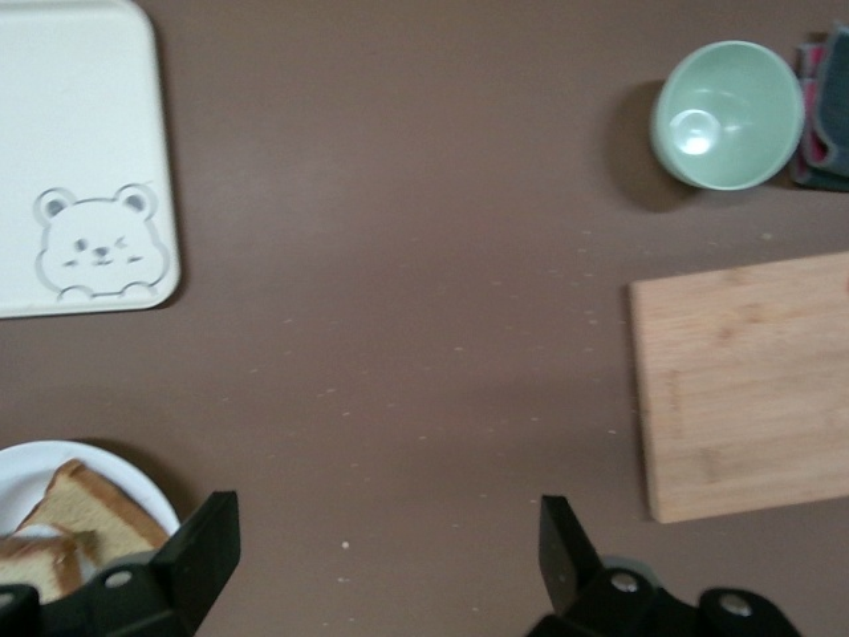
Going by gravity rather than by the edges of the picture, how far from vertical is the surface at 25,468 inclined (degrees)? 66
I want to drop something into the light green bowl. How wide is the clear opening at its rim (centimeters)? 11.1
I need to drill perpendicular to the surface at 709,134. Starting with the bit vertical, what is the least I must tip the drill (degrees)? 6
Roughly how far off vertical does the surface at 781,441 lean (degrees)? 90
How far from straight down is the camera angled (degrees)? 5
